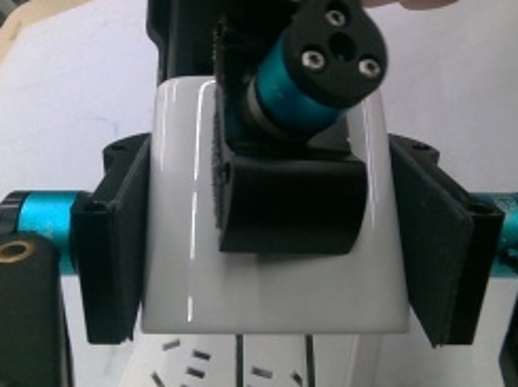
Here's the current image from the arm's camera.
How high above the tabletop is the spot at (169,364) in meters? 0.029 meters.
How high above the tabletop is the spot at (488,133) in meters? 0.000 meters.
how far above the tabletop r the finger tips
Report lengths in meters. 0.102 meters.
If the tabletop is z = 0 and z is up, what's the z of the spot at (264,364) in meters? 0.029 meters.
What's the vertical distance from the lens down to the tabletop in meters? 0.190 meters.
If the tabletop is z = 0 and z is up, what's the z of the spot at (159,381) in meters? 0.029 meters.
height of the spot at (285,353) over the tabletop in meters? 0.029 meters.
